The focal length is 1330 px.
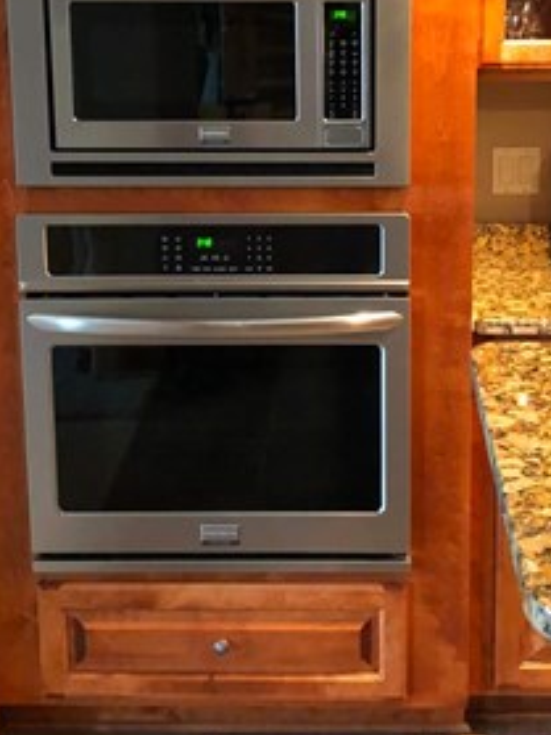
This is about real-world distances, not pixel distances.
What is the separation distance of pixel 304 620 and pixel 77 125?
109 cm

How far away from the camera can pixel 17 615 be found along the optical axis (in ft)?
9.10

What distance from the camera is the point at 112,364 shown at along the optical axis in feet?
8.55

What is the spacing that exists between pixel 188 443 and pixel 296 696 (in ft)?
1.91

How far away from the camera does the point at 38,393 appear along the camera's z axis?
8.63ft

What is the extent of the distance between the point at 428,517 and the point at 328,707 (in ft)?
1.55

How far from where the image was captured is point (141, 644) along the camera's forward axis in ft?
9.10

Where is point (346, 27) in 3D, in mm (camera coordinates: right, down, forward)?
(131, -627, 2400)

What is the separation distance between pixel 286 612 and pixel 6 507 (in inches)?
23.6

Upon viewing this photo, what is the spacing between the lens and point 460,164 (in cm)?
248

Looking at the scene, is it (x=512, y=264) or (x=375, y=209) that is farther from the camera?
(x=512, y=264)

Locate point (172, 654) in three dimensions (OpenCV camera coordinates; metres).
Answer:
(-0.21, 0.58, 2.78)

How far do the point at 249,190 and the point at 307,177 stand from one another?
0.11 metres

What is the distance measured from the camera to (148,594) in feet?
9.00

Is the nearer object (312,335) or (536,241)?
(312,335)

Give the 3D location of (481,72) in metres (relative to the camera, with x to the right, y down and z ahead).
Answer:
(0.44, -0.63, 2.75)

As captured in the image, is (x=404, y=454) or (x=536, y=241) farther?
(x=536, y=241)

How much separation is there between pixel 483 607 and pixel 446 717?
0.84ft

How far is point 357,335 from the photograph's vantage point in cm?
255

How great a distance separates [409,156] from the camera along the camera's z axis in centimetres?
247

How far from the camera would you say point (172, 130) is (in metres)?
2.47
